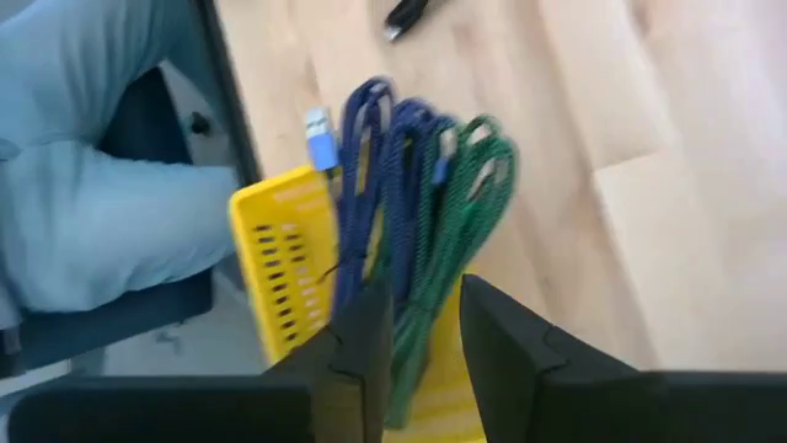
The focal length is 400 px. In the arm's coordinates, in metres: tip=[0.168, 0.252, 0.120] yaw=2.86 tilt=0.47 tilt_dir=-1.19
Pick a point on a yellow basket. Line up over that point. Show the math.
Yellow basket: pixel (283, 208)
Where the gripper would land: (461, 268)
Error right in the image ≈ -0.109 m
Error up in the image ≈ 0.028 m
Image right, in the arm's axes = (cos(yaw), sin(yaw)) = (cos(2.86), sin(2.86)) = (-0.961, 0.278)
Image up, in the arm's axes = (-sin(yaw), cos(yaw)) = (-0.278, -0.961)
Move = error right × image right + error up × image up = -0.109 × (-0.961, 0.278) + 0.028 × (-0.278, -0.961) = (0.097, -0.057) m
Goal = tip + move = (0.168, 0.252) + (0.097, -0.057) = (0.265, 0.195) m
Length of the move = √(0.097² + (-0.057)²) = 0.113 m
Lined up already (within 0.02 m)? 0.113 ≥ 0.02, so no
